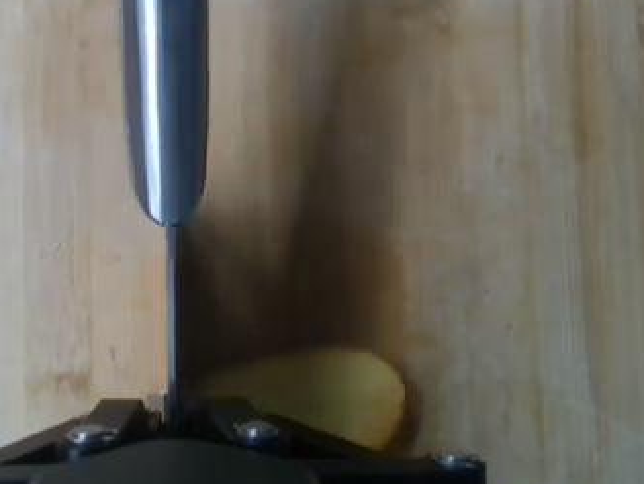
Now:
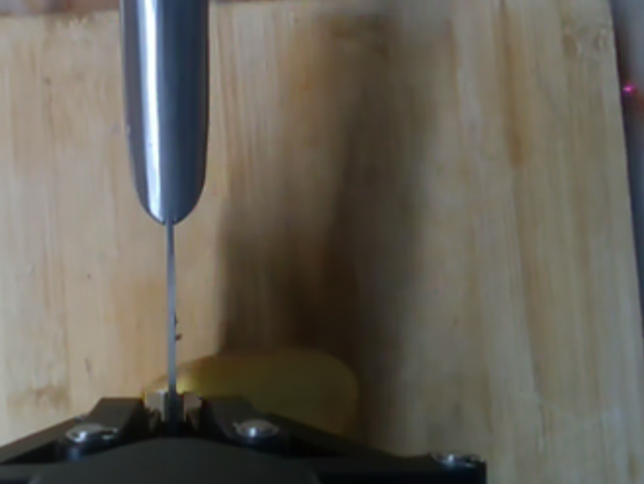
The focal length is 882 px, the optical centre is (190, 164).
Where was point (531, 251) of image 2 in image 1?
[594, 253]
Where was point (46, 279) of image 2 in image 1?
[73, 256]
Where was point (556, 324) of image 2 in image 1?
[618, 332]
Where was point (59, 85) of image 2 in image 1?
[98, 50]
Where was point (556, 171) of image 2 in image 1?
[626, 169]
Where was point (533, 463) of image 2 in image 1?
[586, 480]
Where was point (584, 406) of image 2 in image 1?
[643, 422]
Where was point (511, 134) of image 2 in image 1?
[579, 126]
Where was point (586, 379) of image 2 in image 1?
out of view
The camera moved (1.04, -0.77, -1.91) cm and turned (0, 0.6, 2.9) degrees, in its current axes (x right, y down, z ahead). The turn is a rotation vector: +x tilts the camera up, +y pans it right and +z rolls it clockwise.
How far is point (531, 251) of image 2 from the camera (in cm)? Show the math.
Match in image 1: (594, 253)
Lens distortion: small
With the camera's turn undone = (594, 253) rotated by (0, -0.6, -2.9) degrees = (587, 232)
Shift in x = 587 - 531 = 56 px
Pixels from centre = 587 - 190 = 397 px
Depth = (focal length · move right - pixels from centre · move ahead) / shift = (882 · 1.04 - 397 · (-1.91)) / 56 = (917.28 - (-758.27)) / 56 = 1675.55 / 56 = 29.9 cm
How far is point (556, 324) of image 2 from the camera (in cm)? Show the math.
Match in image 1: (618, 332)
Lens distortion: small
With the camera's turn undone = (618, 332) rotated by (0, -0.6, -2.9) degrees = (615, 310)
Shift in x = 615 - 556 = 59 px
Pixels from centre = 615 - 190 = 425 px
Depth = (focal length · move right - pixels from centre · move ahead) / shift = (882 · 1.04 - 425 · (-1.91)) / 59 = (917.28 - (-811.75)) / 59 = 1729.03 / 59 = 29.3 cm
